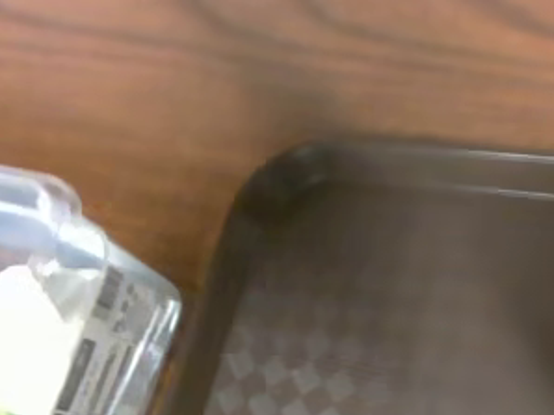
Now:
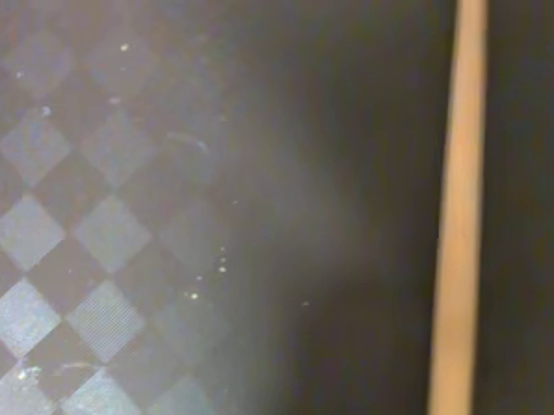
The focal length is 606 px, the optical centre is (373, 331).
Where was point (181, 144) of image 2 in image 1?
[443, 404]
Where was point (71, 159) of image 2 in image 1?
[391, 401]
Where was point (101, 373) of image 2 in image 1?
out of view
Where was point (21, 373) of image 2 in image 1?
out of view
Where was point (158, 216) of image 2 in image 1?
out of view
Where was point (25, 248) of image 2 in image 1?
out of view
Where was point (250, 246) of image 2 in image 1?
out of view
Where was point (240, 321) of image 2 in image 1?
out of view
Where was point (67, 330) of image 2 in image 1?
out of view
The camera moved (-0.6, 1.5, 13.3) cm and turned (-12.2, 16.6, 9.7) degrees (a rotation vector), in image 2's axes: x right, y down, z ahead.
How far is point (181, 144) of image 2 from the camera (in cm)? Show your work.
Same point in image 1: (443, 404)
Lens distortion: small
Corrected for the turn = (443, 404) rotated by (12.2, -16.6, -9.7) degrees = (267, 276)
Disparity in y = 276 − 144 = 132 px
Pixels from centre = 276 − 331 = -55 px
Depth = (focal length × move down − pixels from centre × move ahead) / disparity = (606 × 1.5 − (-55) × 13.3) / 132 = (909 − (-731.5)) / 132 = 1640.5 / 132 = 12.4 cm
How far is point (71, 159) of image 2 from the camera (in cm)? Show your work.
Same point in image 1: (391, 401)
Lens distortion: small
Corrected for the turn = (391, 401) rotated by (12.2, -16.6, -9.7) degrees = (213, 283)
Disparity in x = 213 − 71 = 142 px
Pixels from centre = 213 − 373 = -160 px
Depth = (focal length × move right − pixels from centre × move ahead) / disparity = (606 × (-0.6) − (-160) × 13.3) / 142 = (-363.6 − (-2128)) / 142 = 1764.4 / 142 = 12.4 cm
